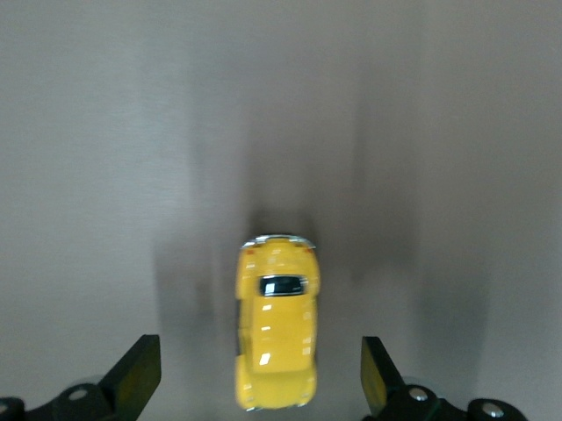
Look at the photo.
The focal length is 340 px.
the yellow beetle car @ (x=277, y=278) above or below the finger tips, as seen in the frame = above
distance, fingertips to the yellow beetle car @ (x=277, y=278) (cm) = 4
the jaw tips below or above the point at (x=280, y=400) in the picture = above
